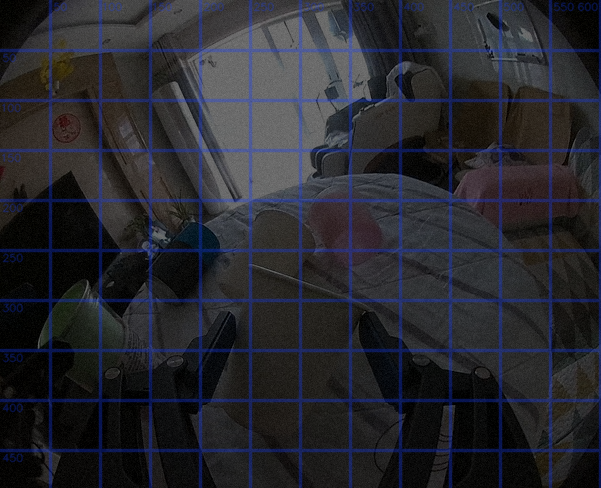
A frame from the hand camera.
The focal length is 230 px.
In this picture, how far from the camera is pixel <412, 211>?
0.255m
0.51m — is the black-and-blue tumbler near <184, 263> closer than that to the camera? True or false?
true
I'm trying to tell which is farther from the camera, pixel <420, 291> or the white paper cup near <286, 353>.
pixel <420, 291>
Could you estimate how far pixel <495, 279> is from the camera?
0.144m
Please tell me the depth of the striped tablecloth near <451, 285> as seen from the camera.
0.161m
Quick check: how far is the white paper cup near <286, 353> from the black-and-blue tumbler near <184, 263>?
0.223m
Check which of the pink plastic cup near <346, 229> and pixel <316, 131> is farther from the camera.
pixel <316, 131>
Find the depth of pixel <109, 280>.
1.314m
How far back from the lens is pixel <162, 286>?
0.247m
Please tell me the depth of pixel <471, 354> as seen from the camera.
0.113m
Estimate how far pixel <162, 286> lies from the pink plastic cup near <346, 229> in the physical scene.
0.221m
